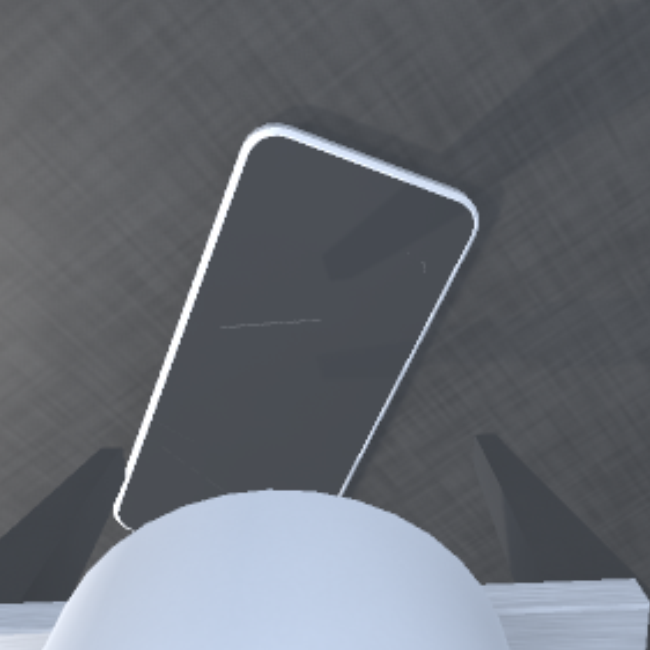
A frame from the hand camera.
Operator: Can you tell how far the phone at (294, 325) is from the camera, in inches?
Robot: 8.0
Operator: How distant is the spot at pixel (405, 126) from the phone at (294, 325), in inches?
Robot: 2.8
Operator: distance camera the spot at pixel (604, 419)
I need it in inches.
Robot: 9.6
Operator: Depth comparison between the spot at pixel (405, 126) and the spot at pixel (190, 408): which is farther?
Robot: spot at pixel (190, 408)
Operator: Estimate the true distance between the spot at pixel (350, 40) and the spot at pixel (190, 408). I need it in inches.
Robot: 5.0
